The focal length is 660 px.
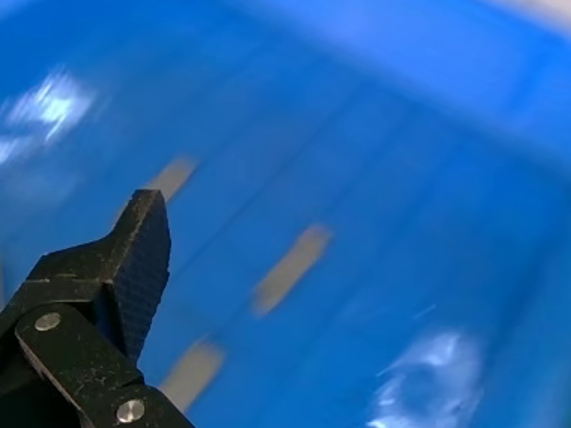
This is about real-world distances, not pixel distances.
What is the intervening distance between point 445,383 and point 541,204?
10.8cm

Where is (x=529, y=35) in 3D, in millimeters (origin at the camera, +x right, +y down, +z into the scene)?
(116, -85, 298)

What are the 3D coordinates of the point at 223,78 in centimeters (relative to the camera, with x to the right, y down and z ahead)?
(-3.3, -7.2, 34.8)

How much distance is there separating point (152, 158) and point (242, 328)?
98mm

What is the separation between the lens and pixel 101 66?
13.70 inches

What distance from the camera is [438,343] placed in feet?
0.872

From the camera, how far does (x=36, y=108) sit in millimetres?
327

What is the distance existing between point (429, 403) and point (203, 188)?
0.446 feet

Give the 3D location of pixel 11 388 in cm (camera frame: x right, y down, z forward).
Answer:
(-4.1, 2.6, 10.4)

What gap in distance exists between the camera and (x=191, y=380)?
0.827ft

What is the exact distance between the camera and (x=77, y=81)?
340mm

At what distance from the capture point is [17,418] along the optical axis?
10.7 centimetres

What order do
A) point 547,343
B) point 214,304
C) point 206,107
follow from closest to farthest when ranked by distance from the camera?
1. point 547,343
2. point 214,304
3. point 206,107

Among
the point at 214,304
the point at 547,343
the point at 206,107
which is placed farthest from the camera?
the point at 206,107

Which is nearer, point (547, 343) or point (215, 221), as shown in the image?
point (547, 343)

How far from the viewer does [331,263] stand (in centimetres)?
28.5

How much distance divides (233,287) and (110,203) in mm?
70

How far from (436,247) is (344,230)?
0.042 metres

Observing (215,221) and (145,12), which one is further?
(145,12)

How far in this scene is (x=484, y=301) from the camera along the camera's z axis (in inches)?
10.97

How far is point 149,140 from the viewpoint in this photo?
0.321 metres

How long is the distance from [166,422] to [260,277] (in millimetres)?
192

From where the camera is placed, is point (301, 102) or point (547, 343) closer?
point (547, 343)
